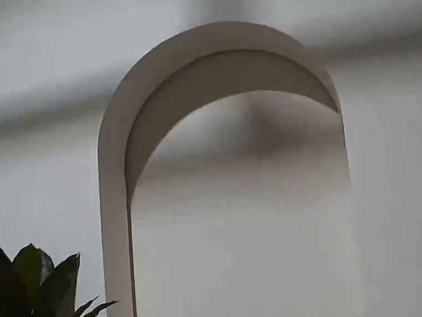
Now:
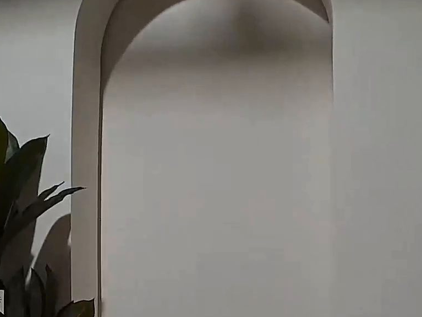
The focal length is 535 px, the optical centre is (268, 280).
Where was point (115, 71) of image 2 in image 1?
[139, 184]
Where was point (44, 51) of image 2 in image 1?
[70, 171]
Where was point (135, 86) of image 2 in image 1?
[159, 197]
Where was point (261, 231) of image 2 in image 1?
out of view
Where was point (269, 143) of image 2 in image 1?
[293, 235]
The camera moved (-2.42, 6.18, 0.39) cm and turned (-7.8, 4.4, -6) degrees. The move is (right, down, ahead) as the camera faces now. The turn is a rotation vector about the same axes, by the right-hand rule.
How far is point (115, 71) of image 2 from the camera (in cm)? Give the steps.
Match in image 1: (139, 184)
Lens distortion: too large to triangulate
Depth by eye ≈ 178.9 cm
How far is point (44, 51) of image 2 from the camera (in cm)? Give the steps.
Match in image 1: (70, 171)
Lens distortion: too large to triangulate
Depth by eye ≈ 161.4 cm
